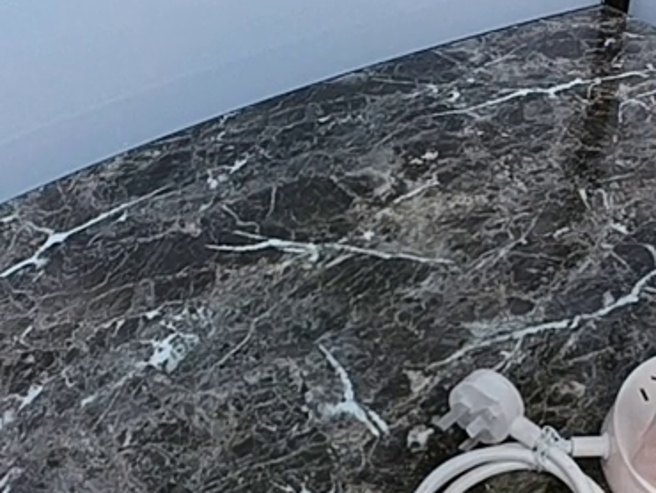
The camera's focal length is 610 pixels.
the spot at (x=483, y=130) depth (from camera) - 513 mm
the spot at (x=263, y=332) depth (from camera) - 364 mm
the spot at (x=96, y=451) depth (from camera) - 310 mm
the spot at (x=22, y=479) depth (from camera) - 297 mm
the spot at (x=415, y=167) depth (from camera) - 478 mm
the spot at (x=346, y=293) depth (from camera) - 383 mm
